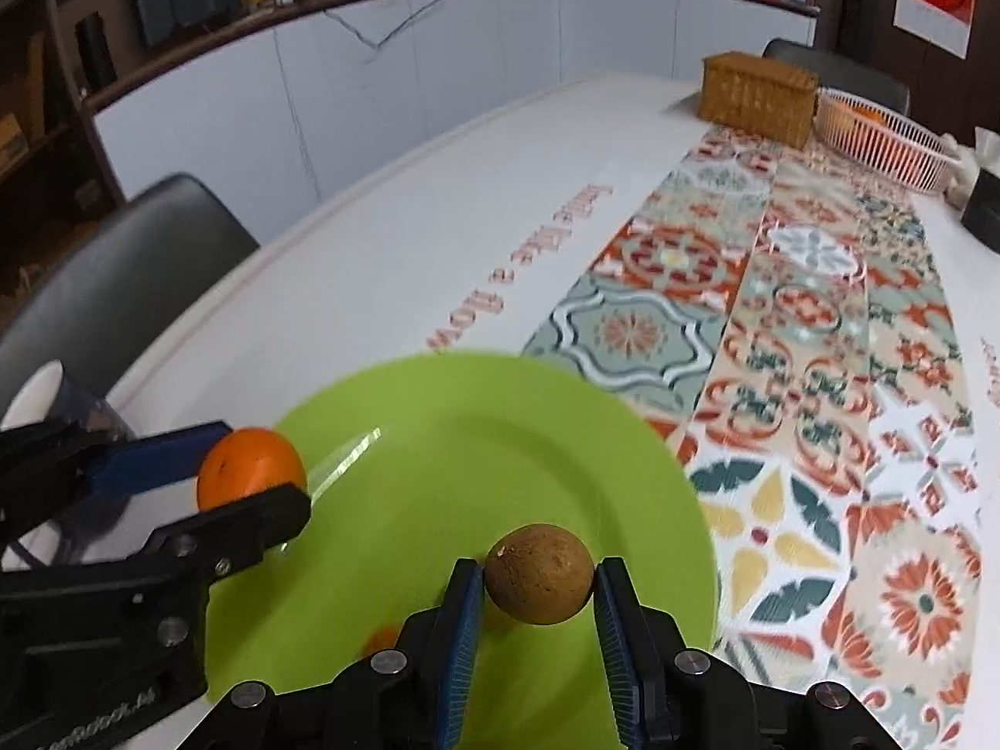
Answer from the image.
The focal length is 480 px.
[request] Sliding the wicker box at x=765, y=97 straight sideways out of the frame, which way is the longer trip, left or right?
[A] right
[B] left
[reply] [B] left
[request] Scanning the photo from its left edge to its right, does the centre come before or after the wicker box at x=765, y=97?
[A] after
[B] before
[reply] [B] before
